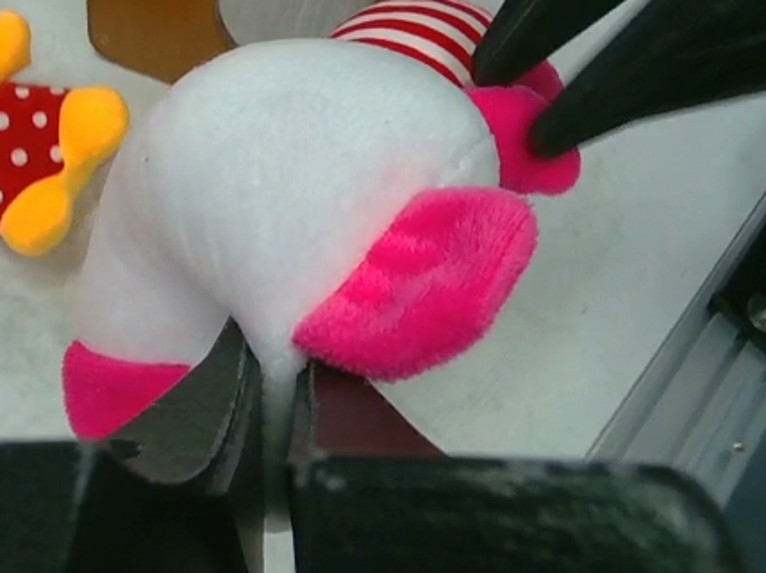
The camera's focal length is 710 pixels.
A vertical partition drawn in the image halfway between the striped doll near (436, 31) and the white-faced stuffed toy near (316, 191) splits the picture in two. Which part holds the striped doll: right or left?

right

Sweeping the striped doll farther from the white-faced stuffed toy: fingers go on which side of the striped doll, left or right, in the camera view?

left

